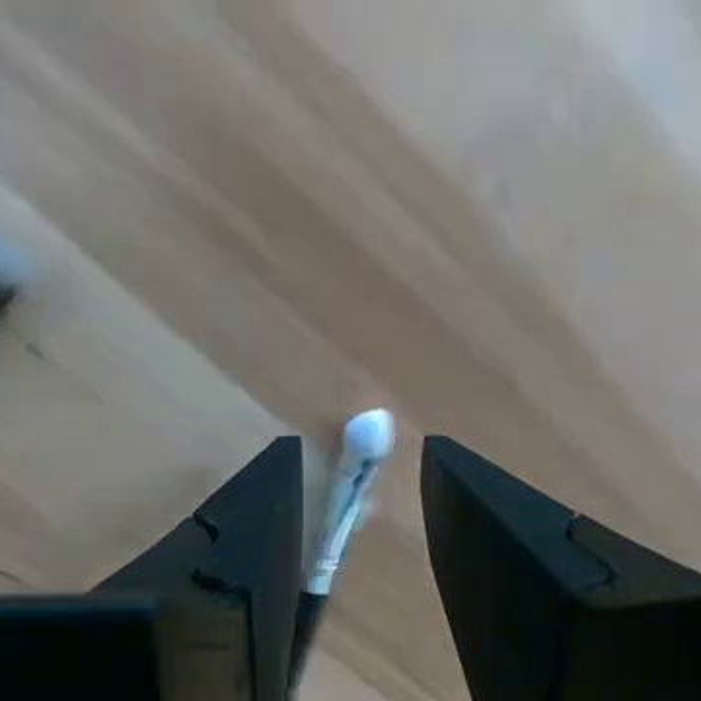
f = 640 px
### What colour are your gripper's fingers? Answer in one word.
Black

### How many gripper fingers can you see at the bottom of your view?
Two

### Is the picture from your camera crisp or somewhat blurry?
Somewhat blurry

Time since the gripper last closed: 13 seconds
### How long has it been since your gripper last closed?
My gripper last closed 13 seconds ago.

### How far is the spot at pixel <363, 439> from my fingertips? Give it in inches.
0.6 inches.

